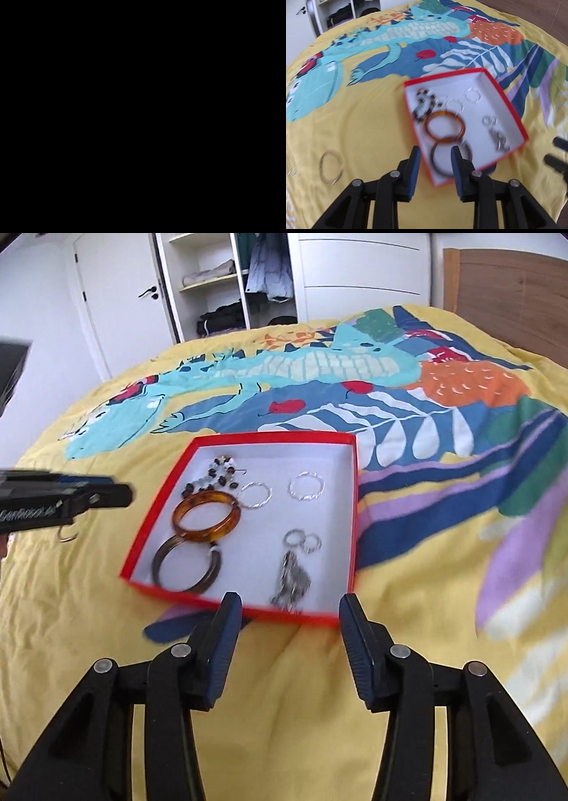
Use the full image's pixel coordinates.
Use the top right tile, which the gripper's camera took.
- Which of the yellow bedspread at x=363, y=134 and the white floor at x=492, y=100 is at the greater distance from the camera?
a: the white floor
b: the yellow bedspread
- a: the white floor
- Report the depth value at the spot at pixel x=385, y=160.
a: 211 mm
b: 444 mm
- a: 211 mm
- in the picture how much farther away the spot at pixel x=386, y=42 is than the spot at pixel x=384, y=146
a: 295 mm
b: 460 mm
c: 121 mm
d: 189 mm
- d: 189 mm
- If you measured from the camera, how much farther would the spot at pixel x=526, y=40 be than the spot at pixel x=376, y=99?
a: 34 mm
b: 107 mm
c: 73 mm
d: 50 mm
- d: 50 mm
- In this image, which is closer: the spot at pixel x=379, y=169 or the spot at pixel x=492, y=132?
a: the spot at pixel x=379, y=169
b: the spot at pixel x=492, y=132
- a: the spot at pixel x=379, y=169
- Find the real distance, not the image one, between the spot at pixel x=526, y=40 and the spot at pixel x=379, y=169.
a: 1148 mm
b: 2116 mm
c: 623 mm
- c: 623 mm
